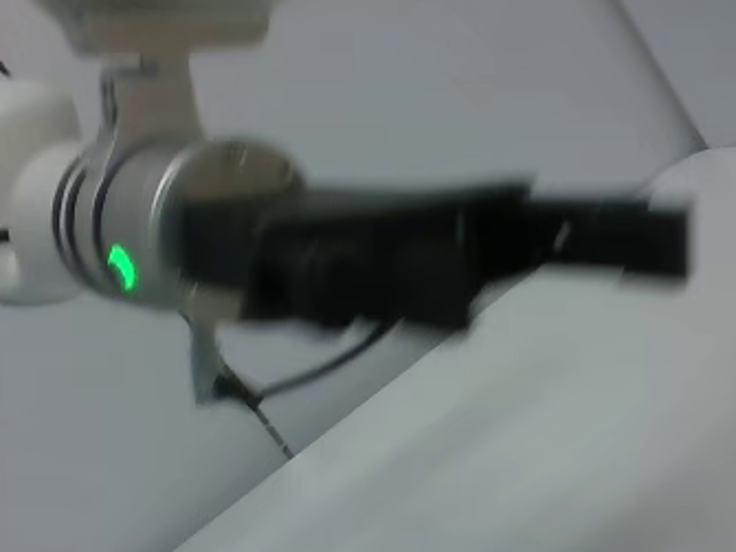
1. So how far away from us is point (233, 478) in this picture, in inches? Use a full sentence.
The distance from the camera to point (233, 478) is 34.2in.
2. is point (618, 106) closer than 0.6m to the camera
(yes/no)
No.
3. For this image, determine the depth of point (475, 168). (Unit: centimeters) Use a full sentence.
From the viewpoint of this photo, point (475, 168) is 91.2cm away.
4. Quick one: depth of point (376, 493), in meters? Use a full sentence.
Relative to the camera, point (376, 493) sits at a depth of 0.729m.
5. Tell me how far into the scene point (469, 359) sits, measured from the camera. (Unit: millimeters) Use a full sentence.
Looking through the camera, point (469, 359) is about 838mm away.
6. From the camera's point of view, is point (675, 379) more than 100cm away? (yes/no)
No.
